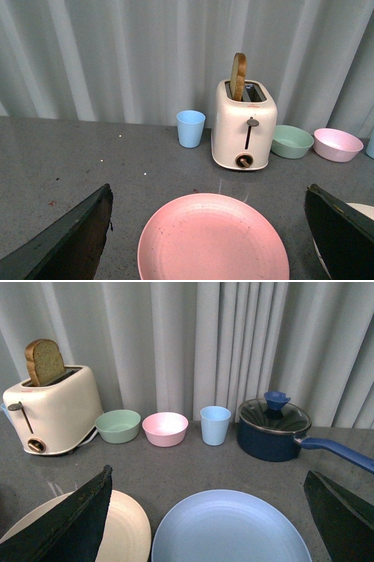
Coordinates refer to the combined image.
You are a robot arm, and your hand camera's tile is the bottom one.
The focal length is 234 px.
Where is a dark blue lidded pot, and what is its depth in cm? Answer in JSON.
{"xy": [274, 428], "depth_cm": 49.9}
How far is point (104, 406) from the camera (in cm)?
72.4
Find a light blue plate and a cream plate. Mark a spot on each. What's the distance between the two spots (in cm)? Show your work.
Light blue plate: at (230, 530), depth ≈ 37.9 cm
Cream plate: at (126, 530), depth ≈ 37.3 cm
Difference in the image plane ≈ 17.1 cm
Depth difference = 37.9 - 37.3 = 0.6 cm
Distance = √(difference in the image plane² + depth difference²) = √(17.1² + 0.6²) = 17.1 cm
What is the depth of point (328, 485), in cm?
8.6
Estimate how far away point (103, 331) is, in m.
0.61
